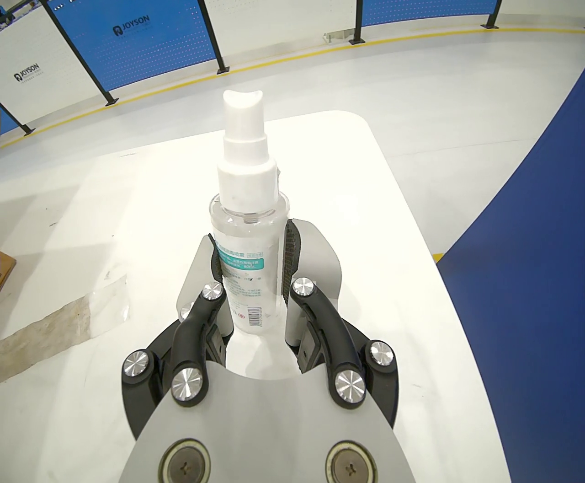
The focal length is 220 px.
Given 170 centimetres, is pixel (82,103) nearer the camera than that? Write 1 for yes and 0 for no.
0
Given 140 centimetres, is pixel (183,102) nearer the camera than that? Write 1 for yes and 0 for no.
0
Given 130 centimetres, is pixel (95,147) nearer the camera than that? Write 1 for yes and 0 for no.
0
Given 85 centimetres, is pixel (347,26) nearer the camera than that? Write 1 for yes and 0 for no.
0
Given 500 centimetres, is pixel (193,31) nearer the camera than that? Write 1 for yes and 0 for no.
1
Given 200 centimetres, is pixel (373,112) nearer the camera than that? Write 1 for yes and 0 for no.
1
